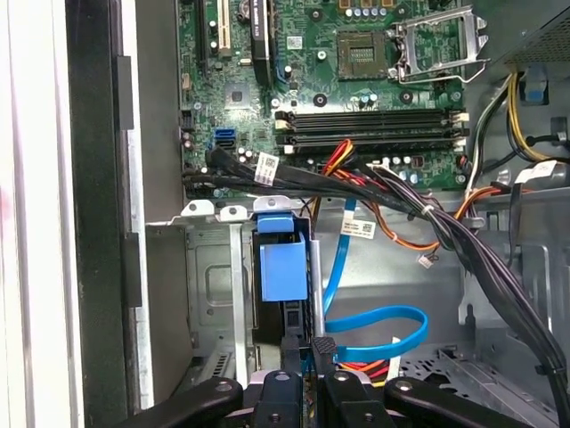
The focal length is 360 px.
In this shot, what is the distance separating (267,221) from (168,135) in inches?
5.60

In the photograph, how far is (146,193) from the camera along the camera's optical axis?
0.517ft

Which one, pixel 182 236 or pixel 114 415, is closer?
pixel 114 415

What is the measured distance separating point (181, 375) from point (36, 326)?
159 mm

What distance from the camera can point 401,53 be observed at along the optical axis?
29.9cm

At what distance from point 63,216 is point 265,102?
0.209 meters

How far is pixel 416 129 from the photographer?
299 millimetres

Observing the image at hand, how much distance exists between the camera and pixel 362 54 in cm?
30.3

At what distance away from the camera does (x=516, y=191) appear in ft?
0.763

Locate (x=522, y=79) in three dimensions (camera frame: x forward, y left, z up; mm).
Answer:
(311, -213, 123)

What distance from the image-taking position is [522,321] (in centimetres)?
19.1

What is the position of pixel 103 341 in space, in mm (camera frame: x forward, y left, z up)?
(144, 73, -51)

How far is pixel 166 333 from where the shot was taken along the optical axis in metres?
0.233

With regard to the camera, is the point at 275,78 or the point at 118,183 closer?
the point at 118,183

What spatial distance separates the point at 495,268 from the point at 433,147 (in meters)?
0.120

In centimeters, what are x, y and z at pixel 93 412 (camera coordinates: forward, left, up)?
(14.3, 7.7, -8.0)

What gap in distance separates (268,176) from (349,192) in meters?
0.056

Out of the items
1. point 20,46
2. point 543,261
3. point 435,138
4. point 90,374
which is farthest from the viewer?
point 20,46

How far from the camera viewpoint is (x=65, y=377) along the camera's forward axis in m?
0.318

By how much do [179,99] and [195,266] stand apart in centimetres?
14.4

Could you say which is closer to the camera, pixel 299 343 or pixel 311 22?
pixel 299 343

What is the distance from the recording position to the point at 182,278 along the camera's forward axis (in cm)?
29.3

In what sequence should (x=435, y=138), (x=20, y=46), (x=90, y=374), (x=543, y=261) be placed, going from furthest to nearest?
(x=20, y=46), (x=435, y=138), (x=543, y=261), (x=90, y=374)
